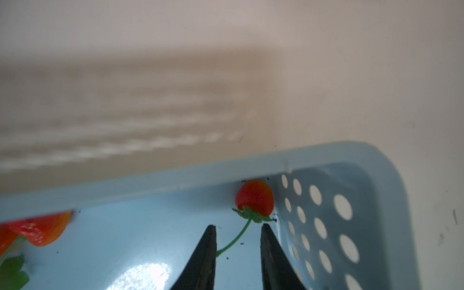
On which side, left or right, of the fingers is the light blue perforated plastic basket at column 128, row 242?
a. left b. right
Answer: a. left
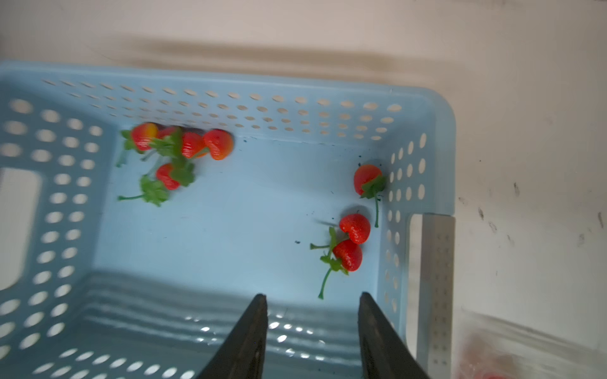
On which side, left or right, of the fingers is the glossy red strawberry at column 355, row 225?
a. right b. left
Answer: a. right
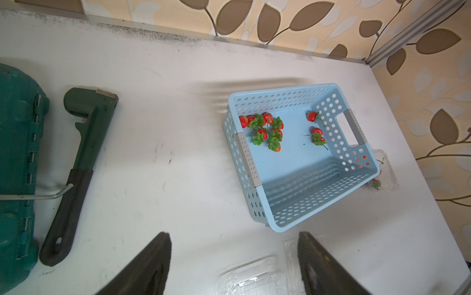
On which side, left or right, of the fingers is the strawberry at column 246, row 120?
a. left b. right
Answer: b. right
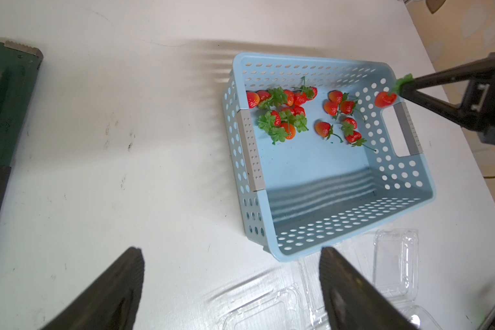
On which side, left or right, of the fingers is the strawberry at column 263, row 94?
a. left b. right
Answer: b. right
